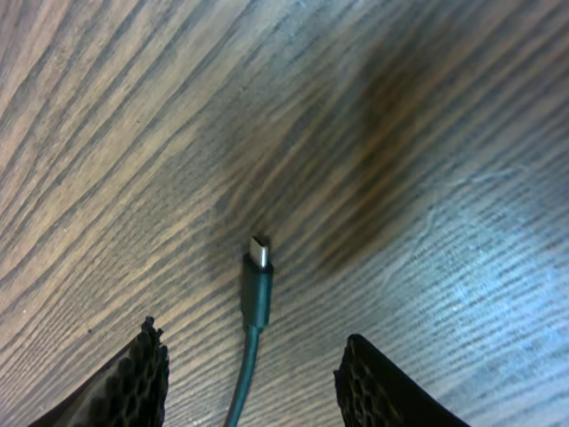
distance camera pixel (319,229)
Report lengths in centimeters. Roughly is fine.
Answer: 11 centimeters.
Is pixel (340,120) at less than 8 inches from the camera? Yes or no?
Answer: yes
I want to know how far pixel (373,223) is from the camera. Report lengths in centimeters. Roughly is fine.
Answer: Its depth is about 11 centimeters.
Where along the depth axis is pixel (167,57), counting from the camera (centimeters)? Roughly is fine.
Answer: I'd estimate 10 centimeters.
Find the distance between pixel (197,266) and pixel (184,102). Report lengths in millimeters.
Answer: It comes to 53 millimeters.
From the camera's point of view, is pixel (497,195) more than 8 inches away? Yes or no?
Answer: no
